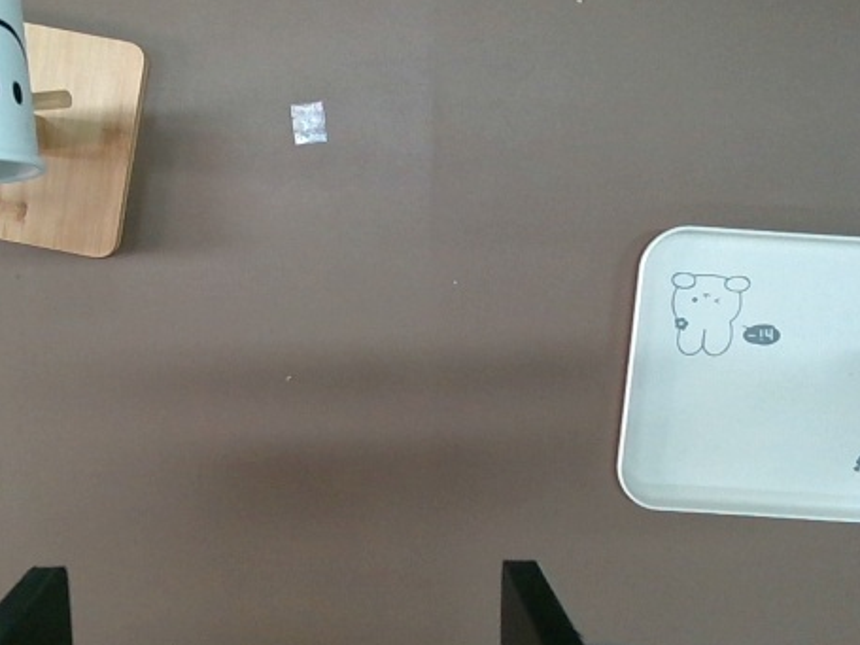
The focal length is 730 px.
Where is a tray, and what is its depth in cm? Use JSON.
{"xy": [781, 379], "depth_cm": 56.2}
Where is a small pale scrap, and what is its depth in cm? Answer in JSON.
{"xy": [307, 114], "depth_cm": 54.9}
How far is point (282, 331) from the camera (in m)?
0.57
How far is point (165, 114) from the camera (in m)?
0.55
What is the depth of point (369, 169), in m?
0.55
